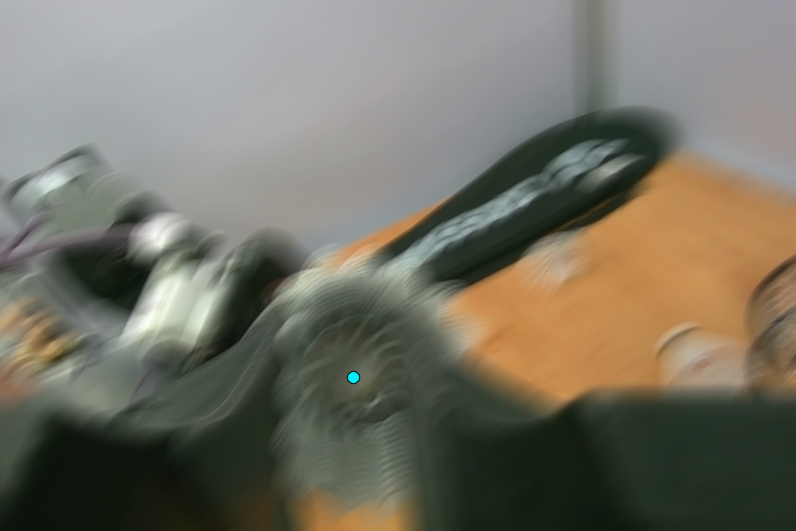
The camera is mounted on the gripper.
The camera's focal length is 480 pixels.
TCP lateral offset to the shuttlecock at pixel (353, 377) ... right by 0.8 cm
